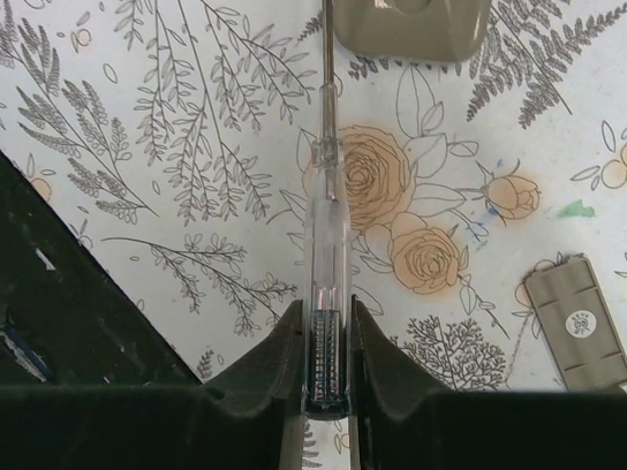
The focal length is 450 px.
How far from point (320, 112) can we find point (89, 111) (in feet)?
0.314

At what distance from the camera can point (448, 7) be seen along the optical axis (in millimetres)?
146

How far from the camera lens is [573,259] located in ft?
0.529

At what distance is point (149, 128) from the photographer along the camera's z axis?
185 mm

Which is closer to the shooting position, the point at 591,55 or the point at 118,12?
the point at 591,55

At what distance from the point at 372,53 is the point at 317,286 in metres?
0.090

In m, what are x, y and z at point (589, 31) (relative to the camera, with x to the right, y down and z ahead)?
(0.092, -0.068, 0.148)

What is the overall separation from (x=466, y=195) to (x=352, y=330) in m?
0.080

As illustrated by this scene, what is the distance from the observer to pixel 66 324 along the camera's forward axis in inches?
8.53

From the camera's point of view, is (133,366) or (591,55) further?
(133,366)

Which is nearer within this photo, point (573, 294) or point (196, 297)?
point (573, 294)

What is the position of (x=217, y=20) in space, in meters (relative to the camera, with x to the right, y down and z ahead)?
(-0.035, -0.079, 0.171)

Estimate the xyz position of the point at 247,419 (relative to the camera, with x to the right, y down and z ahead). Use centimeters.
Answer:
(-0.6, 1.8, 4.3)

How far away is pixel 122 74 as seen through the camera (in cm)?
18.2

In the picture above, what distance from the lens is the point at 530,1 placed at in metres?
0.149

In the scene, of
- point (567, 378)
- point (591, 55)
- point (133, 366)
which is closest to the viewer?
point (591, 55)

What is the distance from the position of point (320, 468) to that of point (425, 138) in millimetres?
153

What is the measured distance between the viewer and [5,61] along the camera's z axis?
0.627ft

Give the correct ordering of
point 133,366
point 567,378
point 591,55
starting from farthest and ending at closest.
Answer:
point 133,366 > point 567,378 > point 591,55

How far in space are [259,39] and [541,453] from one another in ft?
0.550

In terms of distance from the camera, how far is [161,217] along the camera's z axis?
192 millimetres

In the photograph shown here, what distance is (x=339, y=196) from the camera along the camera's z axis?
0.381 ft

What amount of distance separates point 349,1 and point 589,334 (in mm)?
149
